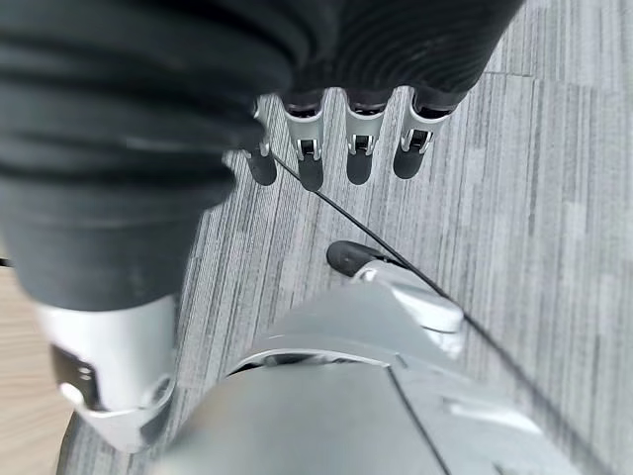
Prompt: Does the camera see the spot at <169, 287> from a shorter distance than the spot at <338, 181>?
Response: yes

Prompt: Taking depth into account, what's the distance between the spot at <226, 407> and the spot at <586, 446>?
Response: My estimate is 27.1 inches.

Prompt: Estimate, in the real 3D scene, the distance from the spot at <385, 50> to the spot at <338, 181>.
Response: Straight line: 22.2 inches.

